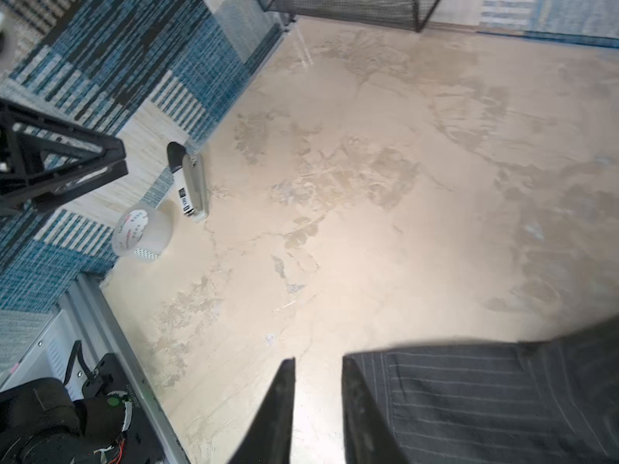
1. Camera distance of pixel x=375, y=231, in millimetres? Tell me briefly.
Pixel x=375, y=231 sits 351 millimetres from the camera.
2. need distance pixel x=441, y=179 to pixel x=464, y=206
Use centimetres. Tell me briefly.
A string stretched from pixel x=441, y=179 to pixel x=464, y=206 would measure 4.5 centimetres.
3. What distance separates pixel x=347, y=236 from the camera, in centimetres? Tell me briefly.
Measured from the camera, pixel x=347, y=236 is 36.5 centimetres away.
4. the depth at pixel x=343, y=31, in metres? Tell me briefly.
Pixel x=343, y=31 sits 0.516 metres from the camera.
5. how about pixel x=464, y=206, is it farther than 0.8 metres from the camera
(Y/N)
N
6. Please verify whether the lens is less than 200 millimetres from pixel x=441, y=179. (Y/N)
N
